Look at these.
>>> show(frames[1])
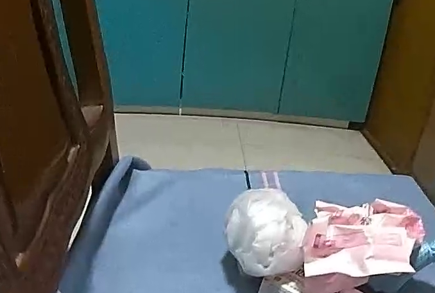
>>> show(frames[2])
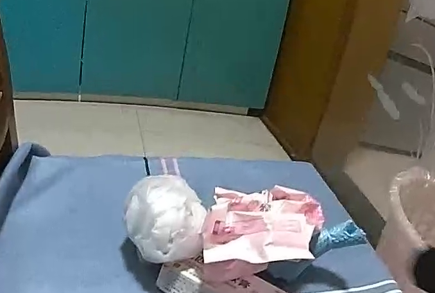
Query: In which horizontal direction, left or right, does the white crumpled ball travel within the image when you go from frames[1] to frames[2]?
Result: Left
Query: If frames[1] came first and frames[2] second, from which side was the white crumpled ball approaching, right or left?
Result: Right
